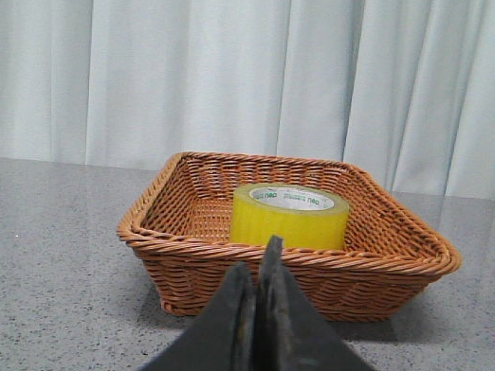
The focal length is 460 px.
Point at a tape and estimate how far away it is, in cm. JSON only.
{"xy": [289, 216], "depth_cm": 39.3}
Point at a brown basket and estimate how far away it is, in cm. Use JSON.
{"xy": [196, 248], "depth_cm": 29.7}
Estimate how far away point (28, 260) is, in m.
0.411
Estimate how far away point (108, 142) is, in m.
0.780
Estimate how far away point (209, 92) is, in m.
0.765
